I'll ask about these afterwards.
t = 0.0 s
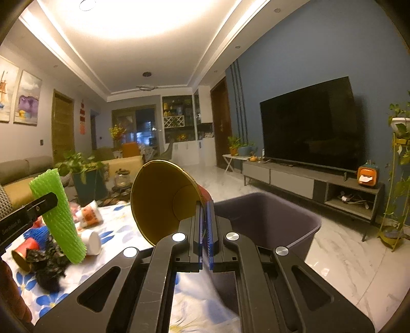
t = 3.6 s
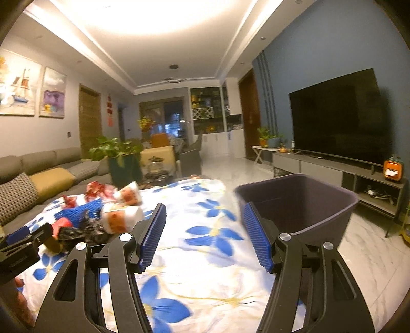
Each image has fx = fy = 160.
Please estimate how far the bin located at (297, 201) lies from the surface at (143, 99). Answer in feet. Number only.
18.0
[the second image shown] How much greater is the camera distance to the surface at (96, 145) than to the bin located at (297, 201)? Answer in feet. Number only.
8.3
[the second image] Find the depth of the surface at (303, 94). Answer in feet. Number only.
5.2
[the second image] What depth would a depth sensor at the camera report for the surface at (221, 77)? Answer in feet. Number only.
14.5
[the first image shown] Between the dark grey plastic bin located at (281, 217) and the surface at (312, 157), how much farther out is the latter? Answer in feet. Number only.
3.5
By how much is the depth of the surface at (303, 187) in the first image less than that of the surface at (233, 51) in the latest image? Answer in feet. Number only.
5.0
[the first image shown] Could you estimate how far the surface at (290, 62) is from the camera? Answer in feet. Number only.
4.8
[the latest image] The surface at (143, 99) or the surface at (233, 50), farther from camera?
surface at (143, 99)
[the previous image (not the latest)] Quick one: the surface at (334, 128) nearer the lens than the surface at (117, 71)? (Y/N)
Y
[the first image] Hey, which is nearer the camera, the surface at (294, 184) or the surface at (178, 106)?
surface at (294, 184)
